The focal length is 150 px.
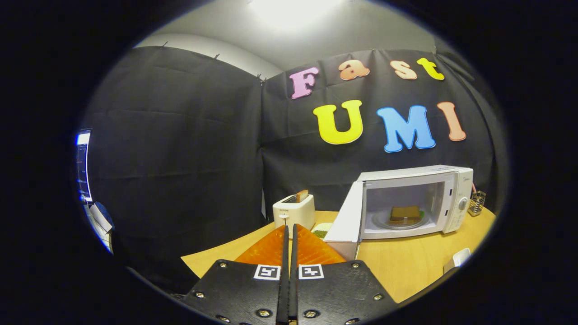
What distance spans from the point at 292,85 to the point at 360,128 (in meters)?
0.686

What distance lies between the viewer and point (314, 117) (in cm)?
93.4

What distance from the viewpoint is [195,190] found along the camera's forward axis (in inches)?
27.16

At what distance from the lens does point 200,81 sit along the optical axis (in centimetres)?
68.0

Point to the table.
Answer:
(407, 266)

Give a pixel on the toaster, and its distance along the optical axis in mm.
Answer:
[294,211], 489 mm

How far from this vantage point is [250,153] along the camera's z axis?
40.39 inches

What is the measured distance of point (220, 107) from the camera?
834 millimetres

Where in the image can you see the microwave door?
(345, 216)

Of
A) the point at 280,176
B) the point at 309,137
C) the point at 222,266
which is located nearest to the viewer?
the point at 222,266

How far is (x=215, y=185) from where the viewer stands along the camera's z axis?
0.797m

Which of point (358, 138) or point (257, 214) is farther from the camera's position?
point (257, 214)

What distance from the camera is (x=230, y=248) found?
17.38 inches

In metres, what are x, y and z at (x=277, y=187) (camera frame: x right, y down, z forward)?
(-0.116, 0.158, 1.076)

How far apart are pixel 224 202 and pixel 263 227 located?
1.141ft

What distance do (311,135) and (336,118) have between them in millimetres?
211

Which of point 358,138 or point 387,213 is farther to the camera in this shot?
point 358,138

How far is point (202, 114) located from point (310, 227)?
0.936 meters

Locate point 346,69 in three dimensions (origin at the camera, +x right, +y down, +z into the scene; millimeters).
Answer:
(393, -826, 793)

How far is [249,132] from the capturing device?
1026 mm
